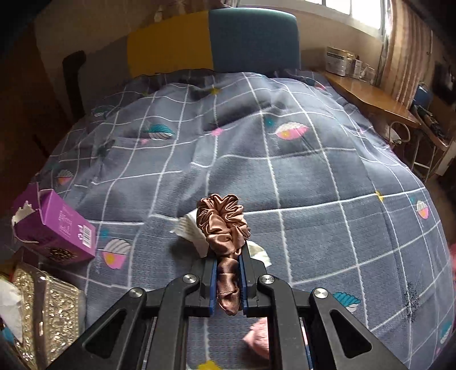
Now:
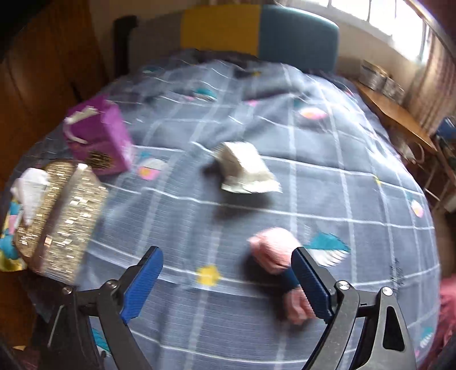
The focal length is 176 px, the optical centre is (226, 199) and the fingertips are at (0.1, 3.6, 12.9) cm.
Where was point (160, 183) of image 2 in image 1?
[129, 273]
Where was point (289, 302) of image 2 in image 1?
out of view
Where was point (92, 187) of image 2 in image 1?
[60, 296]
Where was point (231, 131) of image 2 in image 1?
[196, 183]
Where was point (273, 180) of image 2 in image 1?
[258, 246]
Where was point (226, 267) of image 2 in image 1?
[225, 359]
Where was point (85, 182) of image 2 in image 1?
[52, 295]
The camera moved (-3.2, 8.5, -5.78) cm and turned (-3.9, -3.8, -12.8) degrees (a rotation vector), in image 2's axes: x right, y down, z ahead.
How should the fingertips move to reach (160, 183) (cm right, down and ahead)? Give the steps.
In image 1: (129, 273)
Lens distortion: too large to triangulate
Depth by eye ≈ 25.7 cm
Right of the camera ≈ -10.2 cm
Down from the camera ≈ -2.4 cm
From the fingertips = (right, down, depth) − fingertips = (-10.2, -2.4, 25.7) − (0.1, 3.6, 12.9) = (-10.3, -6.0, 12.8) cm
Between the fingers? no
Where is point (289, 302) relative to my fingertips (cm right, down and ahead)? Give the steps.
In image 1: out of view, so can't triangulate
Depth by eye ≈ 15.6 cm
Right of the camera ≈ 6.8 cm
Down from the camera ≈ 11.2 cm
From the fingertips = (right, down, depth) − fingertips = (6.8, 11.2, 15.6) − (0.1, 3.6, 12.9) = (6.7, 7.6, 2.7) cm
Between the fingers? no
